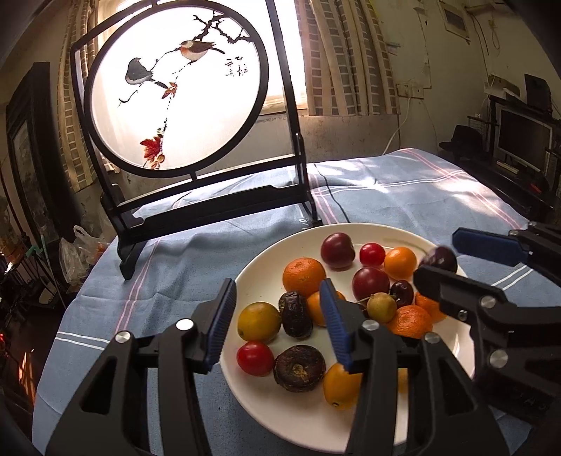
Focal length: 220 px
Checking point <371, 252> against point <247, 255>, the farther from the camera turns out to be point <247, 255>.
A straight line from point <118, 337> to point <184, 264> would be 25.6 centimetres long.
As for point <184, 264> and point <118, 337>, the farther away is point <184, 264>.
The distance from the camera to point <363, 322> is 7.7 centimetres.
